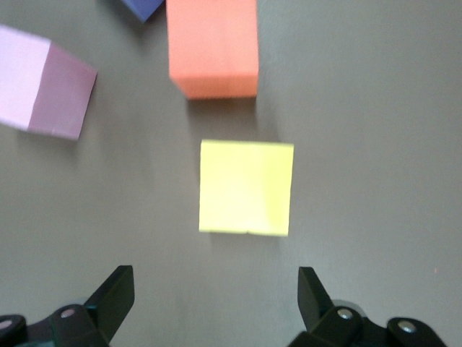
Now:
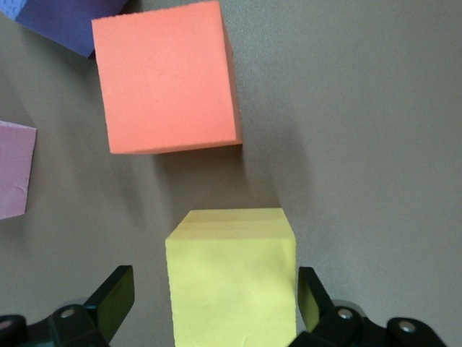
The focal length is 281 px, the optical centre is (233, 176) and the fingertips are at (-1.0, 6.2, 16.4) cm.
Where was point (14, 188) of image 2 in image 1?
[77, 113]
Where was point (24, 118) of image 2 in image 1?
[88, 63]
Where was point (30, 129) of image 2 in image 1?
[93, 69]
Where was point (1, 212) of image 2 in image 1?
[67, 129]
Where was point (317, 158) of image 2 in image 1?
[312, 112]
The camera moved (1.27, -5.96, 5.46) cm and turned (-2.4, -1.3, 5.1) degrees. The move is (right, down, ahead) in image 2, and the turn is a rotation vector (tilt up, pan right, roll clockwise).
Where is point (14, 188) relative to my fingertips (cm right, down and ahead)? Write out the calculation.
In image 1: (77, 113)
Lens distortion: small
Without the rotation = (77, 113) rotated by (2.4, 1.3, -5.1) degrees = (78, 115)
Disparity in y = 115 - 188 = -73 px
Pixels from centre = 115 - 176 = -61 px
Depth = (focal length * move down - pixels from centre * move ahead) / disparity = (281 * (-5.96) - (-61) * 5.46) / (-73) = (-1674.76 - (-333.06)) / (-73) = -1341.7 / (-73) = 18.4 cm
Right of the camera ≈ -14.5 cm
Down from the camera ≈ 0.8 cm
Offset = (right, down, depth) - fingertips = (-14.5, 0.8, 18.4) - (-1.0, 6.2, 16.4) = (-13.5, -5.4, 2.0) cm
Would the fingertips close on that exact spot? no
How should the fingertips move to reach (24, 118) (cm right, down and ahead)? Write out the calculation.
In image 1: (88, 63)
Lens distortion: small
Without the rotation = (88, 63) rotated by (2.4, 1.3, -5.1) degrees = (84, 64)
Disparity in x = 84 - 24 = 60 px
Pixels from centre = 84 - 233 = -149 px
Depth = (focal length * move right - pixels from centre * move ahead) / disparity = (281 * 1.27 - (-149) * 5.46) / 60 = (356.87 - (-813.54)) / 60 = 1170.41 / 60 = 19.5 cm
Right of the camera ≈ -14.7 cm
Down from the camera ≈ -4.1 cm
Offset = (right, down, depth) - fingertips = (-14.7, -4.1, 19.5) - (-1.0, 6.2, 16.4) = (-13.7, -10.3, 3.1) cm
Would the fingertips close on that exact spot? no
